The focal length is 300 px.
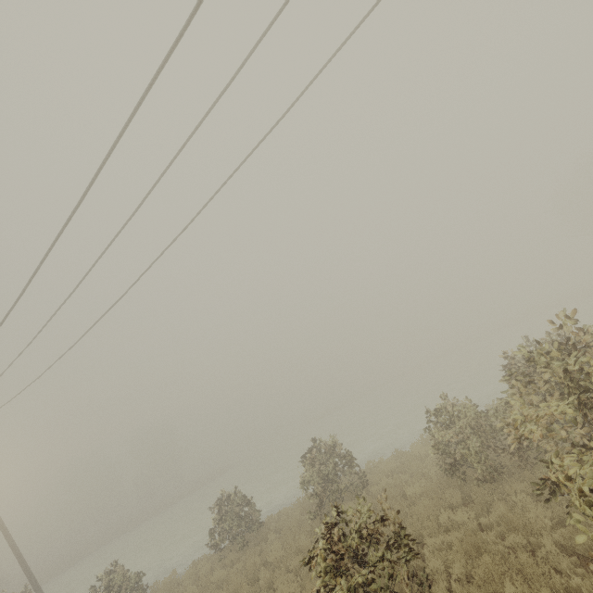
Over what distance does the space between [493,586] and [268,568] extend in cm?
811

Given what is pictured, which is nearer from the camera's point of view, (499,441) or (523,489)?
(523,489)

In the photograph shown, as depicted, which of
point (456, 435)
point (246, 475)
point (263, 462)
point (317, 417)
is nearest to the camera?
point (456, 435)

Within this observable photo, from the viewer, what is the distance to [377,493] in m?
12.0

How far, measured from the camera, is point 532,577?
543 cm

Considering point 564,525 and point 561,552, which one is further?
point 564,525

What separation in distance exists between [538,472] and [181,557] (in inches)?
811

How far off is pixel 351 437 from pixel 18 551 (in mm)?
25229

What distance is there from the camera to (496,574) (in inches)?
217

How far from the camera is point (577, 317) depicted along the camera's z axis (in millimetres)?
33188

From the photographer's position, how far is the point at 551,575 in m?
5.23

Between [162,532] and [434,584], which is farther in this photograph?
[162,532]

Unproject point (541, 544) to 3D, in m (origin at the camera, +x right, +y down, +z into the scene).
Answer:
(4.99, 5.05, 6.04)

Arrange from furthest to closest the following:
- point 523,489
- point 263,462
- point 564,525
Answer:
1. point 263,462
2. point 523,489
3. point 564,525

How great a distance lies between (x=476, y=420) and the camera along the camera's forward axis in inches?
389

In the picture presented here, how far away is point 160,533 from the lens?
29.7 m

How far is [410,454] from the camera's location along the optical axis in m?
14.1
